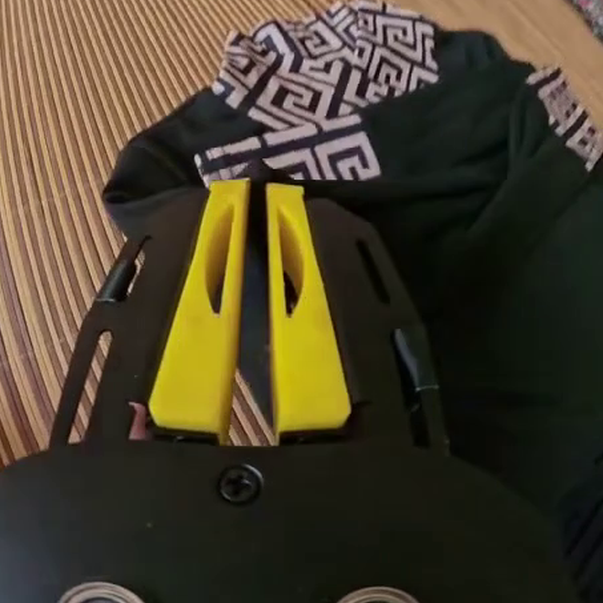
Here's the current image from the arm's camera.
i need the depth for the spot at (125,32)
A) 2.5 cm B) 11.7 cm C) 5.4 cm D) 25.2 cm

D)

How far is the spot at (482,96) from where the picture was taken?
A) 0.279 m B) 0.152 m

A)

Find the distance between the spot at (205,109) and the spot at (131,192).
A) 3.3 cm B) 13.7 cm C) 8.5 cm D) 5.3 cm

C)

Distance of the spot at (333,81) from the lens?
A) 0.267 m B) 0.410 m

A)

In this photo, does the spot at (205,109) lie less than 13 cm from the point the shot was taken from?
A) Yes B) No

B)

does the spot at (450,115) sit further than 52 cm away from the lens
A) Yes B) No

B)

